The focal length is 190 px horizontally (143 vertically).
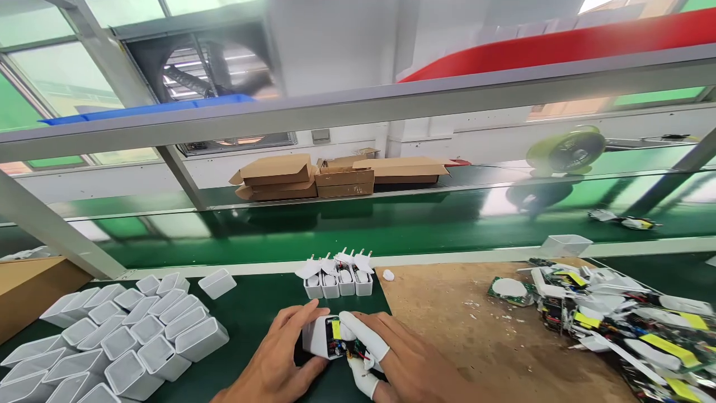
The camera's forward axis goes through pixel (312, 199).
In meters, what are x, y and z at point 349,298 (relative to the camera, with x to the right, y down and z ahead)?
(0.076, 0.267, 0.378)

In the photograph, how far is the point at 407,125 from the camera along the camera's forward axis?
5.375ft

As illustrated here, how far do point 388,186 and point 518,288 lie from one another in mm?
666

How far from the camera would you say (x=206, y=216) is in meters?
0.976

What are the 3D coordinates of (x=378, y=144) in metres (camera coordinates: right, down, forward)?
(0.714, -0.773, 1.970)

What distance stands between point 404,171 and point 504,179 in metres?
0.540

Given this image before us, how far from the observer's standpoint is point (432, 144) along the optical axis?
5.813 feet

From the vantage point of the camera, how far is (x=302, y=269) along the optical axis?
357mm

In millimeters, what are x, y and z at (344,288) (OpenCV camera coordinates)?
(64, 225, 355)

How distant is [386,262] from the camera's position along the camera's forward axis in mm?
438

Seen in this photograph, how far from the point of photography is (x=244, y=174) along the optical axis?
29.63 inches

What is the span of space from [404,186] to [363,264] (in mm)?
706

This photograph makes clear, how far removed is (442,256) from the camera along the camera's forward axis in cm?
44.1

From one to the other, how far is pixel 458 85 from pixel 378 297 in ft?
1.561

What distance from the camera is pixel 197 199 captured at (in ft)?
2.800

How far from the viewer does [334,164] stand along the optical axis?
1.738 metres
